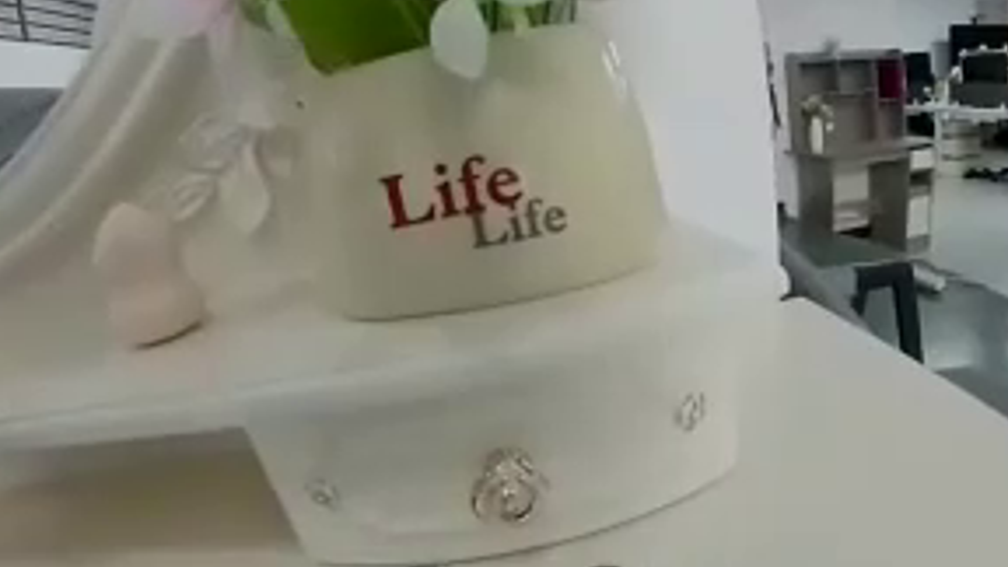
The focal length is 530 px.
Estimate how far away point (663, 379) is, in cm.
16.5
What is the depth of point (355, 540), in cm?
17.7
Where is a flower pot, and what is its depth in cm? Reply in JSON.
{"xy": [505, 187], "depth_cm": 14.1}
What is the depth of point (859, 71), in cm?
293.7
